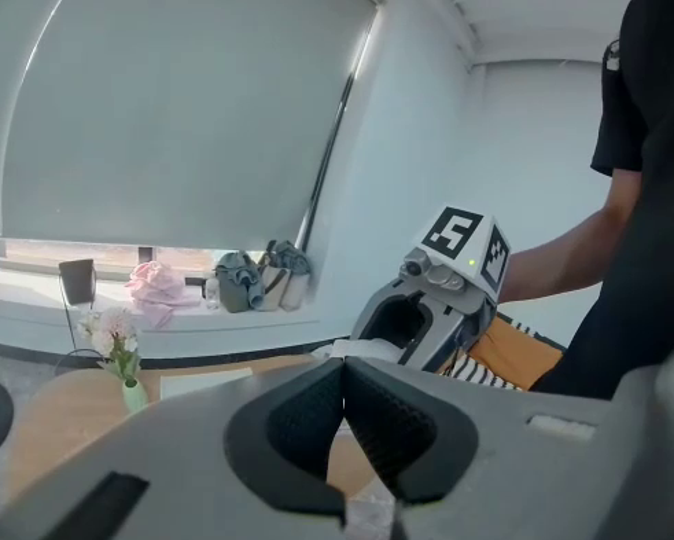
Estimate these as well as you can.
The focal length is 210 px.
The offset in depth of the spot at pixel (515, 132) relative to the spot at pixel (198, 118) is 358 millimeters.
The spot at pixel (474, 286) lies at roughly 167 millimeters from the camera.
Looking through the camera, the spot at pixel (188, 355) is about 970 millimeters away.
The vector from the spot at pixel (489, 226) to the spot at pixel (515, 132) has a length of 1918 millimeters.
The distance from the camera to the spot at pixel (302, 197) is 1259 millimeters.
The spot at pixel (188, 355) and the spot at pixel (198, 118) sit about 1220 millimeters from each other.
